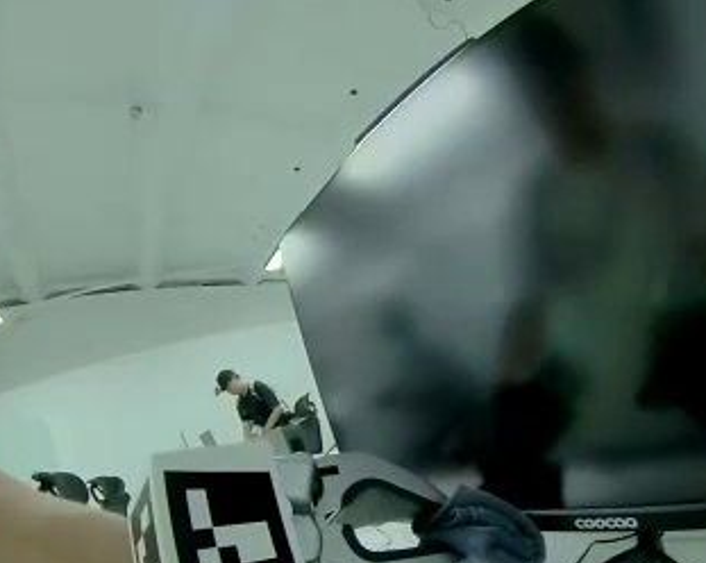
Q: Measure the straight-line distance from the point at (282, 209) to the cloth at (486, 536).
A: approximately 457.3 cm
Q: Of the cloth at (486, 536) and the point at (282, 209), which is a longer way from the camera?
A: the point at (282, 209)
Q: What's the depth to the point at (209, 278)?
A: approximately 526.5 cm
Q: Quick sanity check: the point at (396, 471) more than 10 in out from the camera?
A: no
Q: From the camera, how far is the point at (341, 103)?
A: approximately 318.7 cm
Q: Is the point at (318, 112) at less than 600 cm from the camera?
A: yes
